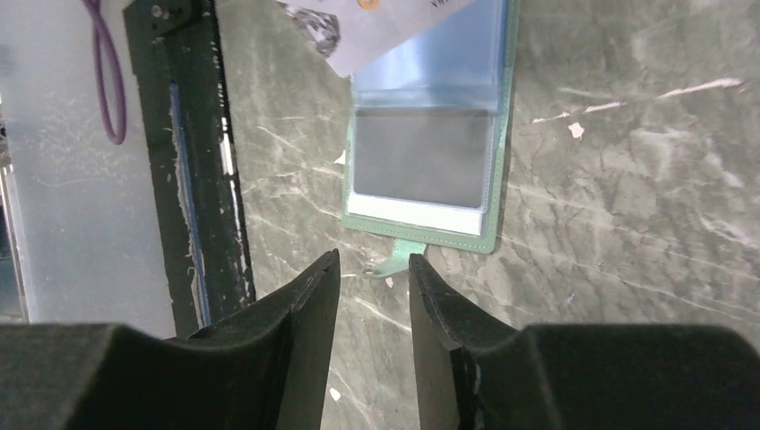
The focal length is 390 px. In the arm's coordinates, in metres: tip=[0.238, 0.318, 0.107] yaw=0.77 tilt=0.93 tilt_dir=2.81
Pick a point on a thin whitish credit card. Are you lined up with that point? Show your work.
Thin whitish credit card: pixel (355, 29)
Spot straight below the gripper: (458, 235)
Offset right in the image: about -0.016 m
Offset up in the image: about 0.095 m
Image right, in the arm's axes = (cos(yaw), sin(yaw)) = (cos(0.77), sin(0.77)) = (0.718, 0.696)
Image up, in the arm's axes = (-sin(yaw), cos(yaw)) = (-0.696, 0.718)
Move = offset right * image right + offset up * image up = -0.016 * (0.718, 0.696) + 0.095 * (-0.696, 0.718) = (-0.078, 0.057) m
New position = tip + move = (0.238, 0.318) + (-0.078, 0.057) = (0.160, 0.375) m
Distance to move = sqrt((-0.078)^2 + 0.057^2) = 0.097 m
Lined up (within 0.02 m)? 0.097 >= 0.02, so no
